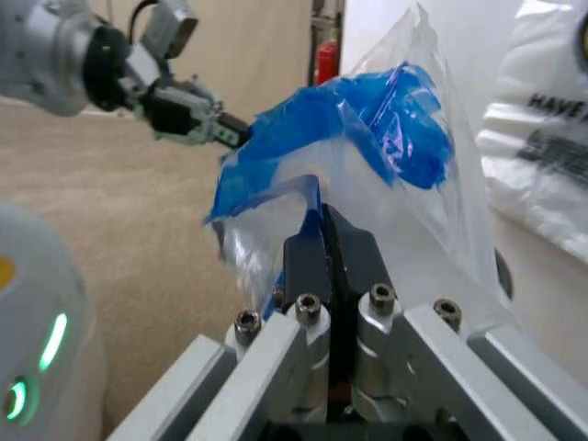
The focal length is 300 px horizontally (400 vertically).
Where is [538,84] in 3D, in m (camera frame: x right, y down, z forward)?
(0.349, -0.146, 0.416)

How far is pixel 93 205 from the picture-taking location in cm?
94.1

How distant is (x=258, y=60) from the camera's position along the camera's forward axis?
6.953 ft

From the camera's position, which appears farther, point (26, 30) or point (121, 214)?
point (121, 214)

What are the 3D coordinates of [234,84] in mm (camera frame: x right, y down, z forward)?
(-404, -750, 2161)

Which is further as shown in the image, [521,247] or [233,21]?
[233,21]

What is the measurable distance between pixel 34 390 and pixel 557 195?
59.6 centimetres

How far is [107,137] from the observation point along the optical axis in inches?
60.66

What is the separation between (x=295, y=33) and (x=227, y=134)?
200.4cm

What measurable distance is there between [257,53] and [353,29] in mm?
1337

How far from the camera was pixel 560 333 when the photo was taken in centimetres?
44.7

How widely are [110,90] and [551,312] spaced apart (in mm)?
645

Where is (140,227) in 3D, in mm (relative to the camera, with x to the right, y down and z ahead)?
(-437, 9, 866)

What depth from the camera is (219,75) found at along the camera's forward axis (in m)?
2.134

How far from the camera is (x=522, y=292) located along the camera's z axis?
49.5 cm

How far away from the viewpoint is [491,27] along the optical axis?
0.508 m

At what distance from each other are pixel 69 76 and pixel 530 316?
0.695 m

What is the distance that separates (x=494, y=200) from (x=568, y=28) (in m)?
0.197

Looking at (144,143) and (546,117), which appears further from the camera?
(144,143)

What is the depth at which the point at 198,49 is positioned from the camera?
207.4 centimetres

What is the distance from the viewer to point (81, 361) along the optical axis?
0.986 ft

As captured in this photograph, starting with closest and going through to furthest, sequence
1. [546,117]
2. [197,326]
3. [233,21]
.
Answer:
[546,117] → [197,326] → [233,21]

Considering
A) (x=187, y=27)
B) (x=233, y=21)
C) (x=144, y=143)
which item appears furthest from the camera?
(x=233, y=21)
